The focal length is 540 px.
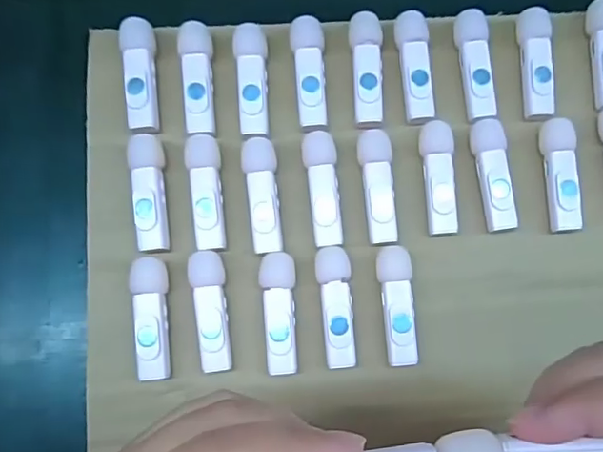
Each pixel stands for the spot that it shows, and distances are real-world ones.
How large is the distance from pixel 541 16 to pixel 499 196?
0.361 feet

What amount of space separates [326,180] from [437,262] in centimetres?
7.9

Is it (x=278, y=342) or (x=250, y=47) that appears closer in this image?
(x=278, y=342)

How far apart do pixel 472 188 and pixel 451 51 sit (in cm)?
8.2

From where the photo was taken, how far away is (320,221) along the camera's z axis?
11.77 inches

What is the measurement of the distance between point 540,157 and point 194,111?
200 millimetres

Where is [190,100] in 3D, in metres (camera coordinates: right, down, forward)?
(-0.062, -0.069, 0.313)

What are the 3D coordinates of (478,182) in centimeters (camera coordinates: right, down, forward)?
(10.2, -2.5, 30.8)

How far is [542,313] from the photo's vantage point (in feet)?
0.97

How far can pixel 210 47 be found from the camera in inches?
12.66

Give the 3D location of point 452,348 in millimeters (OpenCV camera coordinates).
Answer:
(85, 69, 295)

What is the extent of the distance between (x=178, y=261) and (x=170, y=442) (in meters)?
0.17

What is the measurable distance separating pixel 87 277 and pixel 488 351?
8.97 inches

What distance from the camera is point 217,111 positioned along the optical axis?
12.66 inches

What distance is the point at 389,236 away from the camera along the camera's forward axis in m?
0.30

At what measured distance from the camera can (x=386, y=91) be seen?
322 millimetres

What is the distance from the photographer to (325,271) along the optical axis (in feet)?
0.97

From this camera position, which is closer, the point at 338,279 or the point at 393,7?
the point at 338,279

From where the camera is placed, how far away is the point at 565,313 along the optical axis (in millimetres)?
294

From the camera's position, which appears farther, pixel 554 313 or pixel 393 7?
pixel 393 7

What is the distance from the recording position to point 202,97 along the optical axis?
312 mm
